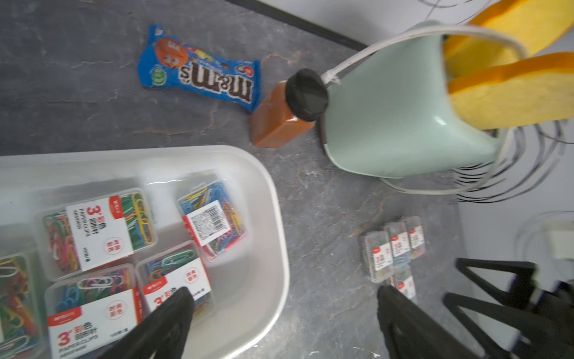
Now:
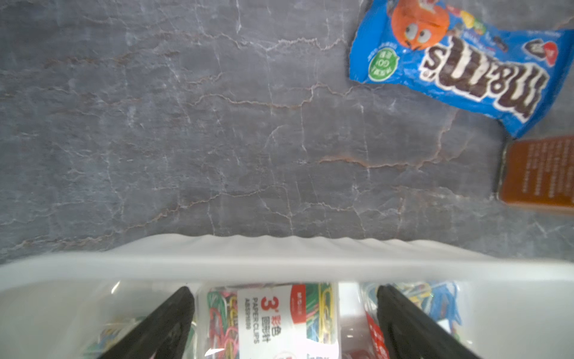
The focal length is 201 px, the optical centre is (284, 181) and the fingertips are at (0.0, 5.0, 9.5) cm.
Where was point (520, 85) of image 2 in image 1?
[235, 85]
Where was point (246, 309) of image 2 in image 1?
[75, 216]
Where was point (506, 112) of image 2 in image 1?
[236, 99]
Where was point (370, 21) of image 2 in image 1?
[146, 52]
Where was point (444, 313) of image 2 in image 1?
[217, 198]
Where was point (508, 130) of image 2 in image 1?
[246, 109]
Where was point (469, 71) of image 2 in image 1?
[206, 79]
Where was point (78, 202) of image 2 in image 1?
out of view
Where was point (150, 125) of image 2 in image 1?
out of view
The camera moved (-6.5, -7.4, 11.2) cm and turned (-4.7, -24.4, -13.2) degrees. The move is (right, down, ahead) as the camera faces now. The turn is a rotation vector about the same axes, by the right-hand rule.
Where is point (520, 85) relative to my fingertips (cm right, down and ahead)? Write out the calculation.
In image 1: (235, 85)
Lens distortion: small
Corrected for the turn = (235, 85) rotated by (4.7, 24.4, 13.2) degrees = (348, 63)
Parallax in x = 348 - 520 = -172 px
Pixels from centre = 348 - 284 = 64 px
Depth = (focal length * move right - pixels from centre * move ahead) / parallax = (201 * (-6.5) - 64 * 11.2) / (-172) = (-1306.5 - 716.8) / (-172) = -2023.3 / (-172) = 11.8 cm
Right of the camera ~ 13.9 cm
Down from the camera ~ -5.3 cm
From the fingertips = (right, down, depth) - fingertips = (13.9, -5.3, 11.8) - (0.0, 5.0, 9.5) = (13.9, -10.3, 2.3) cm
Is that point where the fingertips would close? no
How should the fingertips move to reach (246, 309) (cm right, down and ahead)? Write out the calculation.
In image 1: (75, 216)
Lens distortion: small
Corrected for the turn = (75, 216) rotated by (4.7, 24.4, 13.2) degrees = (204, 165)
Parallax in y = 165 - 309 = -144 px
Pixels from centre = 165 - 181 = -16 px
Depth = (focal length * move down - pixels from centre * move ahead) / parallax = (201 * (-7.4) - (-16) * 11.2) / (-144) = (-1487.4 - (-179.2)) / (-144) = -1308.2 / (-144) = 9.1 cm
Right of the camera ~ -1.7 cm
Down from the camera ~ 5.4 cm
From the fingertips = (right, down, depth) - fingertips = (-1.7, 5.4, 9.1) - (0.0, 5.0, 9.5) = (-1.7, 0.4, -0.4) cm
Is that point where the fingertips would close? yes
